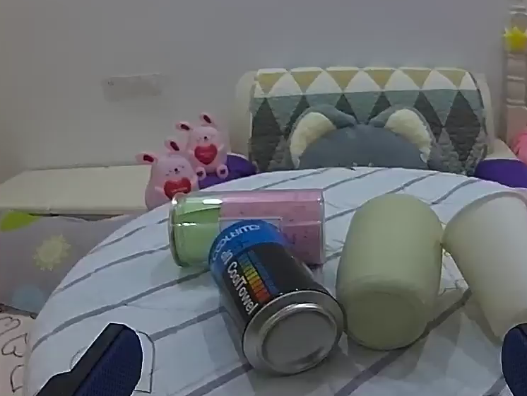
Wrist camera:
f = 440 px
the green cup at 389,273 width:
0.067m
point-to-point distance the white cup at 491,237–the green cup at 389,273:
0.082m
